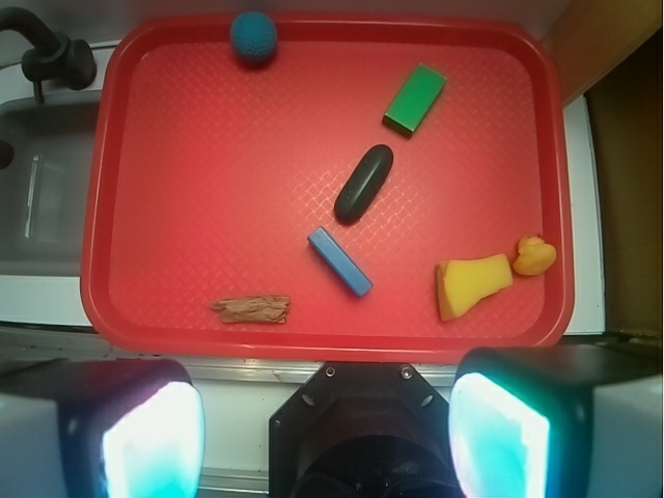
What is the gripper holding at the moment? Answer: Nothing
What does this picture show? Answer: A red tray beside a grey sink holds a scattering of small objects, including coloured blocks, a ball, a toy duck and a piece of wood or bark, with a gripper at the bottom edge.
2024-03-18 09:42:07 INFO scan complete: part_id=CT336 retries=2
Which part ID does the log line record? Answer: The log line records part ID CT336.
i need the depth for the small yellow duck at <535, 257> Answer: About 10.9 inches.
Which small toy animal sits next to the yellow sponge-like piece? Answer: A rubber duck
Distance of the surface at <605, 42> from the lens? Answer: About 9.3 inches.
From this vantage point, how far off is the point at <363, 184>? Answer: About 11.1 inches.
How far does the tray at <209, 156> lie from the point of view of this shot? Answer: About 12.2 inches.
